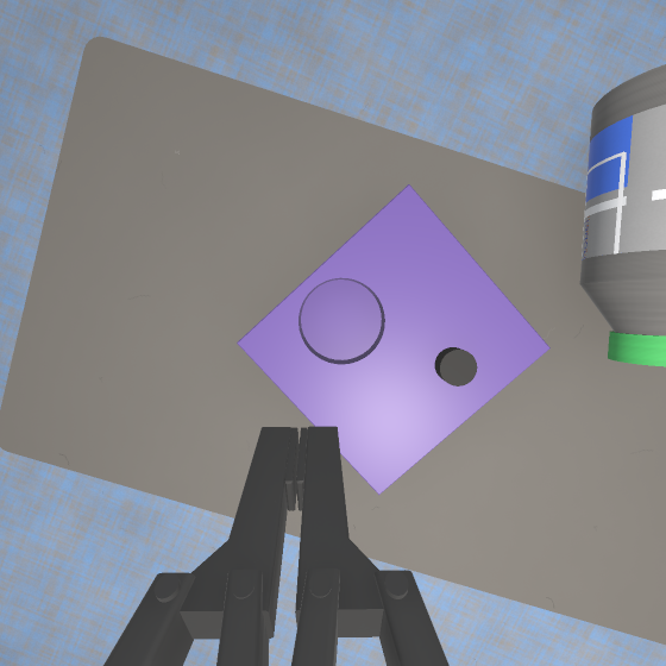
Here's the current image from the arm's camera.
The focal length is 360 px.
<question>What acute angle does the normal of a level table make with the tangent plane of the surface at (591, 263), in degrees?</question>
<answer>Roughly 6°</answer>
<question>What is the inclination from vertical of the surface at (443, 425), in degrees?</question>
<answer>Roughly 90°</answer>
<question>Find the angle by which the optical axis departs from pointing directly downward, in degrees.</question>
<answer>Roughly 5°</answer>
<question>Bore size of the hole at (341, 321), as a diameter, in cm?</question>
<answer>Roughly 4 cm</answer>
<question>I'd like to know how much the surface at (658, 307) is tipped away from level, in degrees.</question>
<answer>Roughly 48°</answer>
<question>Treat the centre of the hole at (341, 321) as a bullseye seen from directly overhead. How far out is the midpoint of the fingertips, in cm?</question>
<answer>Roughly 4 cm</answer>
